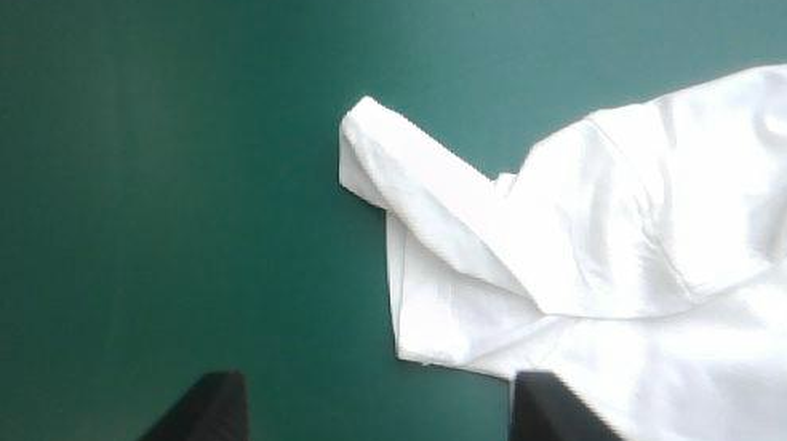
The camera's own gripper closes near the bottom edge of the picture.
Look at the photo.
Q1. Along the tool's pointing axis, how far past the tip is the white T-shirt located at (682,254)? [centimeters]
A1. about 22.5 cm

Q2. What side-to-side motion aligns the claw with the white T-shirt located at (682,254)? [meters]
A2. 0.137 m right

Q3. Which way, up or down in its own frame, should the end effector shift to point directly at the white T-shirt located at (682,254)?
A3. down

